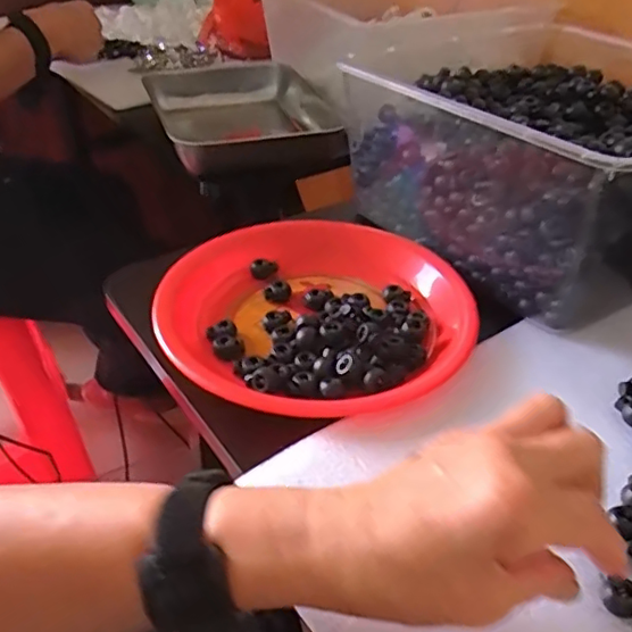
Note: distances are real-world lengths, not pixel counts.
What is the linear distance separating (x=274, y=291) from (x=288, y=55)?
25.52 inches

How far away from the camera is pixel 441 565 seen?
242 millimetres

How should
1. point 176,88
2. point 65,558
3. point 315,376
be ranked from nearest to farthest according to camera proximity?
point 65,558 < point 315,376 < point 176,88

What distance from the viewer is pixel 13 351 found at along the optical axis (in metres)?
0.958

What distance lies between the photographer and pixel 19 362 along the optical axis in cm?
97.2

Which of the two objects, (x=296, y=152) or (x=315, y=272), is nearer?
(x=315, y=272)

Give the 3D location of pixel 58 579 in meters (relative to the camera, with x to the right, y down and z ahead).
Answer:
(-0.106, 0.108, 0.263)

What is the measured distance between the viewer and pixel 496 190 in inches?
18.22

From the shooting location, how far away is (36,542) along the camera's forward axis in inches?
10.34

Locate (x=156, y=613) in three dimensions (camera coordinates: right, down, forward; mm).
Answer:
(-64, 120, 259)

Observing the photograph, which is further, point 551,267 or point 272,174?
point 272,174

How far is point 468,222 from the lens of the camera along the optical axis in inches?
19.66

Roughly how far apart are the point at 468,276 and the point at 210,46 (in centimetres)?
67.9

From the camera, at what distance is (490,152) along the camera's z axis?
46.8 centimetres

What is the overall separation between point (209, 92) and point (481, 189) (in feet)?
1.745

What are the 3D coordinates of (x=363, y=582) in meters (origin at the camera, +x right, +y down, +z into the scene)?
(0.018, 0.103, 0.247)

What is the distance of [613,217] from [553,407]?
0.637 ft

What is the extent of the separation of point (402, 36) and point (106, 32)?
56.2 centimetres

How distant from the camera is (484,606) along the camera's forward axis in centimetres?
24.7

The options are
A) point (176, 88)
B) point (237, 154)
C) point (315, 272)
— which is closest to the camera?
point (315, 272)

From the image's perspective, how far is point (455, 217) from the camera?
507 millimetres

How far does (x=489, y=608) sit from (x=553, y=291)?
0.867 feet
